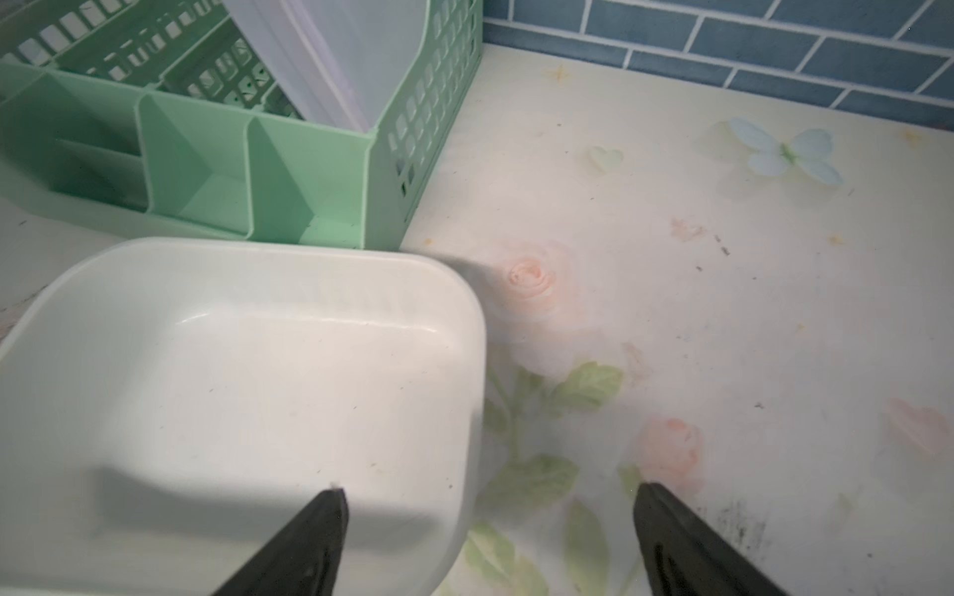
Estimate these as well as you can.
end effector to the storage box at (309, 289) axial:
0.149 meters
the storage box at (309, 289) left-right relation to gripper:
Left
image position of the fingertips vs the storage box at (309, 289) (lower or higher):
Lower
